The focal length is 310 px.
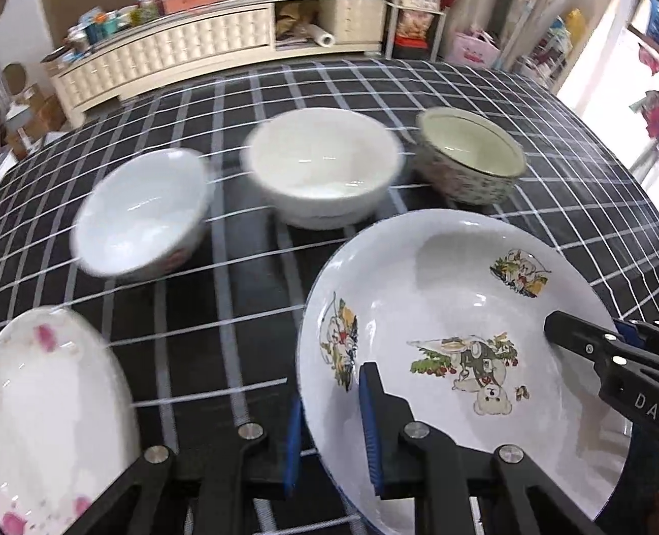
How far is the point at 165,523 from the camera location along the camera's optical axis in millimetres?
44

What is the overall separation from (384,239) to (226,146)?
223mm

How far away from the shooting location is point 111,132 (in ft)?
1.035

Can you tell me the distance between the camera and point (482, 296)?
15.1cm

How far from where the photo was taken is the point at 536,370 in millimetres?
129

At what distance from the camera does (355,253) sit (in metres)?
0.127

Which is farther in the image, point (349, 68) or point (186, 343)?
point (349, 68)

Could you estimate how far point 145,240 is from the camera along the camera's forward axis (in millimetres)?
205

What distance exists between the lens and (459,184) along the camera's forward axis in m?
0.217

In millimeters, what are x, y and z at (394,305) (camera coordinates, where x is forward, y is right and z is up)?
(142, 30, -18)

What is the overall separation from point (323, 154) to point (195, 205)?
0.107 meters

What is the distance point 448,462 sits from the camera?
5.9 cm

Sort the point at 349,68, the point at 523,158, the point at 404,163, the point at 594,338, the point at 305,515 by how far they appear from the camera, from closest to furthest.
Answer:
the point at 594,338
the point at 305,515
the point at 523,158
the point at 404,163
the point at 349,68

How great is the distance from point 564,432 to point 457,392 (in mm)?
66

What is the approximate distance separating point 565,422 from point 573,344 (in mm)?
41

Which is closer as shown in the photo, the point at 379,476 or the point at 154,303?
the point at 379,476

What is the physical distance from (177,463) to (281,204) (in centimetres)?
15.7

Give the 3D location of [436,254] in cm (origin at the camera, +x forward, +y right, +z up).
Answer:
(14.8, 5.3, 0.7)

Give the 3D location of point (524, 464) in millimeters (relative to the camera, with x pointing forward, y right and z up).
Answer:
(54, 48, -48)

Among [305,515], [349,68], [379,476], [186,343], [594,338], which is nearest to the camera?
[379,476]

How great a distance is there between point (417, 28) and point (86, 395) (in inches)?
71.67

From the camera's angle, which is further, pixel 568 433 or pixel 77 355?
pixel 77 355

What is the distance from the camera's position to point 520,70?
1366mm
